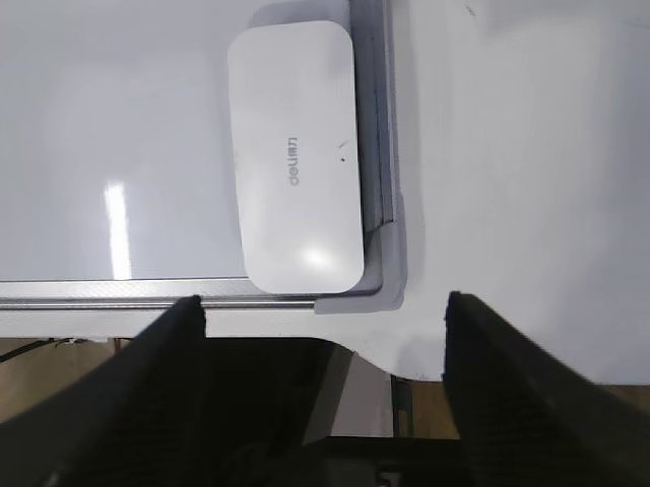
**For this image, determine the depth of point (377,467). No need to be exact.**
29cm

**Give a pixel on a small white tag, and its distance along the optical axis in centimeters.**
Small white tag not found

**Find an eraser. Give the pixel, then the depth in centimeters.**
(295,153), 24cm

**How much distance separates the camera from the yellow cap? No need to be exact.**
No yellow cap in view

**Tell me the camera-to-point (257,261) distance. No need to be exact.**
25cm

